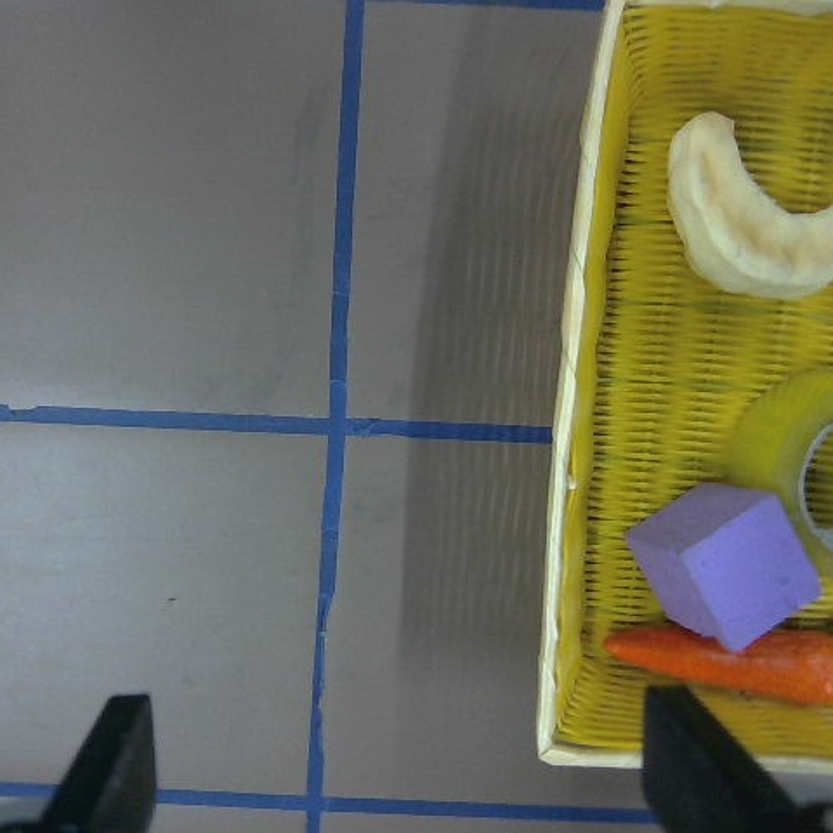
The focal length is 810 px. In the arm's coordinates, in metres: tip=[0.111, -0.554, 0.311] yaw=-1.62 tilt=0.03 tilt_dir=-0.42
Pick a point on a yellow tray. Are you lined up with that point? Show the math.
Yellow tray: pixel (667, 356)
Going straight down, the gripper lands at: (354, 475)
Offset right in the image ≈ 0.177 m
Offset up in the image ≈ 0.066 m
Image right, in the arm's axes = (cos(yaw), sin(yaw)) = (cos(-1.62), sin(-1.62)) = (-0.049, -0.999)
Image up, in the arm's axes = (-sin(yaw), cos(yaw)) = (0.999, -0.049)
Move = offset right * image right + offset up * image up = 0.177 * (-0.049, -0.999) + 0.066 * (0.999, -0.049) = (0.057, -0.180) m
Goal = tip + move = (0.111, -0.554) + (0.057, -0.180) = (0.168, -0.734) m
Distance to move = sqrt(0.057^2 + (-0.180)^2) = 0.189 m
Lined up (within 0.02 m)? 0.189 >= 0.02, so no
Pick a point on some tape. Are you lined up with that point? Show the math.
Tape: pixel (783, 429)
Going straight down, the gripper lands at: (354, 475)
Offset right in the image ≈ 0.226 m
Offset up in the image ≈ 0.027 m
Image right, in the arm's axes = (cos(yaw), sin(yaw)) = (cos(-1.62), sin(-1.62)) = (-0.049, -0.999)
Image up, in the arm's axes = (-sin(yaw), cos(yaw)) = (0.999, -0.049)
Move = offset right * image right + offset up * image up = 0.226 * (-0.049, -0.999) + 0.027 * (0.999, -0.049) = (0.016, -0.227) m
Goal = tip + move = (0.111, -0.554) + (0.016, -0.227) = (0.127, -0.781) m
Distance to move = sqrt(0.016^2 + (-0.227)^2) = 0.228 m
Lined up (within 0.02 m)? 0.228 >= 0.02, so no
